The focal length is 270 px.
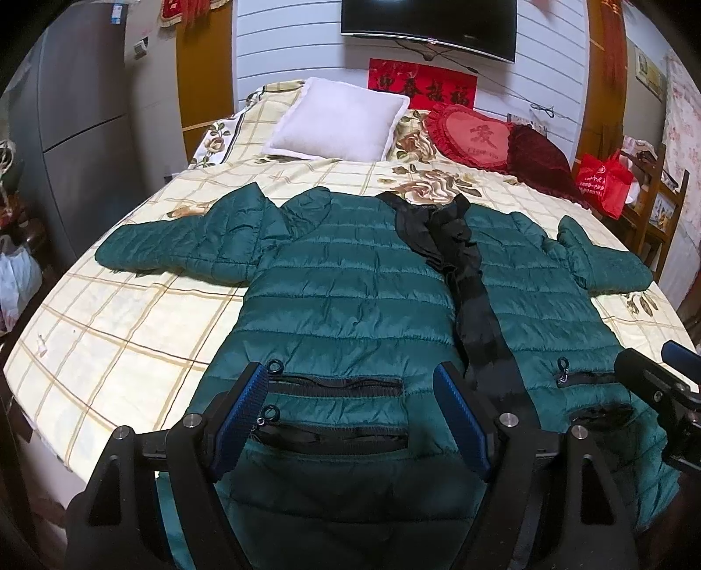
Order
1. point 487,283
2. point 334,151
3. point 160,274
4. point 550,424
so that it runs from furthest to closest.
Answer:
point 334,151
point 160,274
point 487,283
point 550,424

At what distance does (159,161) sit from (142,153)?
0.510ft

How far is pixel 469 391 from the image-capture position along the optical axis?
87 millimetres

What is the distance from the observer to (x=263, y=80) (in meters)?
0.90

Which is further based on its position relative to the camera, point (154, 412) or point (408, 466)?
point (154, 412)

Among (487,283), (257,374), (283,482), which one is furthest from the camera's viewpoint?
(487,283)

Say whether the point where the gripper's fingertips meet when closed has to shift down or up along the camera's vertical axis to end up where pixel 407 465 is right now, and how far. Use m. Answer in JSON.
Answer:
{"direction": "down", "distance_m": 0.066}

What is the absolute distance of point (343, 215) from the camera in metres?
0.38

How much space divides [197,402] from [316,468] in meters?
0.10

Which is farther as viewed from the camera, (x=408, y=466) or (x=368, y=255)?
(x=368, y=255)

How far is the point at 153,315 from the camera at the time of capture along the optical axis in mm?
262

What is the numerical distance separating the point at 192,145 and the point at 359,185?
1124 mm

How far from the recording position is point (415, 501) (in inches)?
4.47

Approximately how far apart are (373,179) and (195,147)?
1.10m

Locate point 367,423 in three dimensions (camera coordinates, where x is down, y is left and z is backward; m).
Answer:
(0.085, -0.011, -0.162)

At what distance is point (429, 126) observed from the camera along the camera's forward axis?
37.26 inches

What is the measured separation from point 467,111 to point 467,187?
638 mm

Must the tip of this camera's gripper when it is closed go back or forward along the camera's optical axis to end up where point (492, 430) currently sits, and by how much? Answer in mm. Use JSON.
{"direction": "back", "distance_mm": 65}

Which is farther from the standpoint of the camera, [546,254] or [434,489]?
[546,254]

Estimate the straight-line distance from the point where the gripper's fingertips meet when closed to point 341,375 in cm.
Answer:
7.0

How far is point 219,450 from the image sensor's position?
62mm

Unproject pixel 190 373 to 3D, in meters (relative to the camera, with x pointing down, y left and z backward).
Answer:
(0.075, 0.151, -0.214)

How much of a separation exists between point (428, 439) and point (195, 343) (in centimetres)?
23.2

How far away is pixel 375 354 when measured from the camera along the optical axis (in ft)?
0.67

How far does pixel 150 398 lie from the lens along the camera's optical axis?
0.19 m

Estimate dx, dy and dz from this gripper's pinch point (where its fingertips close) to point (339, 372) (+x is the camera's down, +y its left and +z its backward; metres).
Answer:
(0.024, 0.008, -0.066)

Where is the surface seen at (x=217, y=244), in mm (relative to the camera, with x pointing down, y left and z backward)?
(-66, 174, -319)
